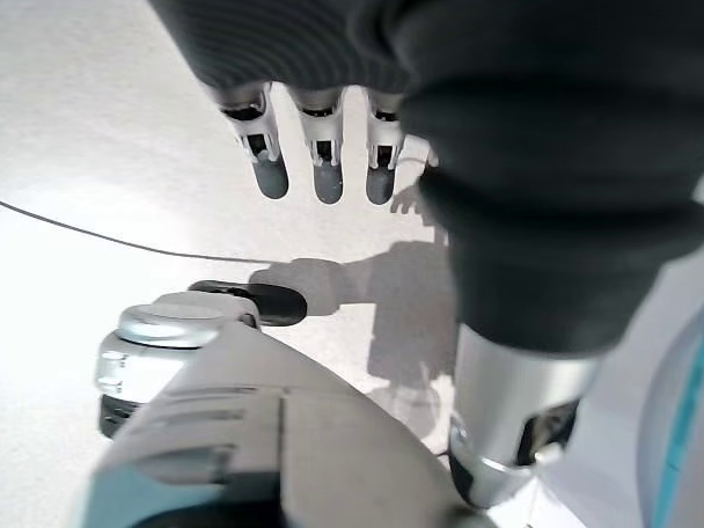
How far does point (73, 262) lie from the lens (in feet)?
1.724

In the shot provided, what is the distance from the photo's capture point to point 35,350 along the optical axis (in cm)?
50.6

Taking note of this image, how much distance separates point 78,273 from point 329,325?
39.5 centimetres

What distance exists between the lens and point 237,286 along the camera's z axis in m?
0.590

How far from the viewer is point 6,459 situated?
0.489m

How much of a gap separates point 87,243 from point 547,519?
0.791m

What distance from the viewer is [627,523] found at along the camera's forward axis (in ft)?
1.316

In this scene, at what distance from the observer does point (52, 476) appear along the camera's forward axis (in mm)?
501

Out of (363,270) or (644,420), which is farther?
(363,270)

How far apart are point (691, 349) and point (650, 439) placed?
117mm

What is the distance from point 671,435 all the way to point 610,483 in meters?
0.098

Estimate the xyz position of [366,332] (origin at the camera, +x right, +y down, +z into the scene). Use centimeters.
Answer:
(2.6, 13.1, 66.2)

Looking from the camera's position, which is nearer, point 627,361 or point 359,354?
point 627,361

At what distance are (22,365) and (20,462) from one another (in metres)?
0.145

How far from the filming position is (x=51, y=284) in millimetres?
516

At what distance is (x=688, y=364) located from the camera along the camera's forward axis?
40.8 centimetres

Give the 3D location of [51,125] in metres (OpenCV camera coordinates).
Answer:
(-0.431, -0.196, 0.527)

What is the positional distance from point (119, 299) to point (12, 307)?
0.136 meters

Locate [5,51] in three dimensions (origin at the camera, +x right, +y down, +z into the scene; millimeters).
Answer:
(-482, -292, 513)

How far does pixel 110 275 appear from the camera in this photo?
1.767ft
